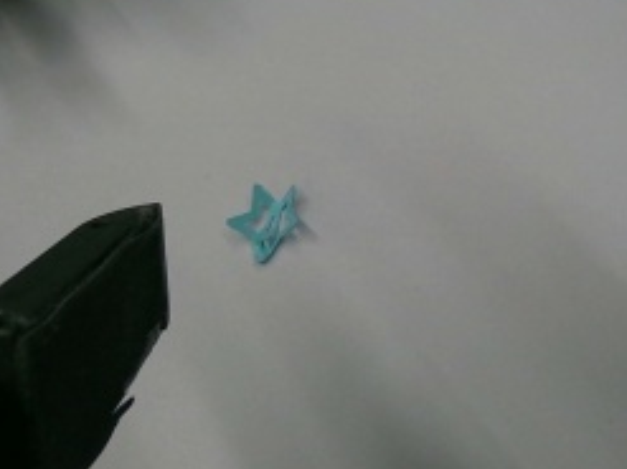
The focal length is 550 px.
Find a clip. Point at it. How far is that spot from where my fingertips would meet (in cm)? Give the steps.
Where the fingertips would meet: at (398, 217), depth ≈ 11.2 cm
Clip: at (267, 219), depth ≈ 19.4 cm
Ahead = object depth − fingertip depth = 19.4 − 11.2 = 8.2 cm
Right of the fingertips ≈ -3.9 cm
Down from the fingertips ≈ 0.6 cm
Distance = √(ahead² + right² + down²) = √(8.2² + (-3.9)² + 0.6²) = 9.1 cm
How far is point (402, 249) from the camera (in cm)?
18.1
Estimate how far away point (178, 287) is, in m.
0.182
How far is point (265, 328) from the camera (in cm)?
16.9
